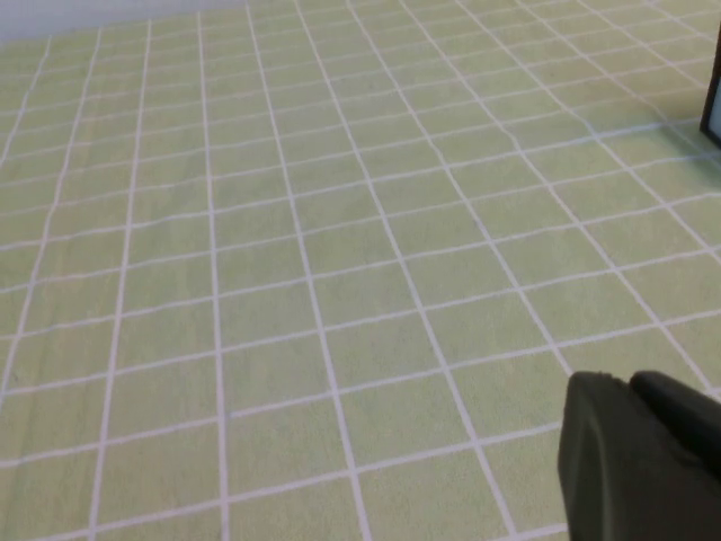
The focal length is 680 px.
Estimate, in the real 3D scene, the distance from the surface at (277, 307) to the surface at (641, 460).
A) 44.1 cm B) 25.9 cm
B)
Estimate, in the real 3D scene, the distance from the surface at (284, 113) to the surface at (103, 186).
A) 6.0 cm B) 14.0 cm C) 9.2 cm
B)
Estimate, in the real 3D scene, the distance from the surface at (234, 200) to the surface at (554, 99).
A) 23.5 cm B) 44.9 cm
A)
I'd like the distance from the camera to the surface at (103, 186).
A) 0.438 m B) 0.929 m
A)
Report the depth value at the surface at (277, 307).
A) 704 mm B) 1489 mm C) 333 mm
C)
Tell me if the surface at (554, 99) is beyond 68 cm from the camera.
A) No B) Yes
A)
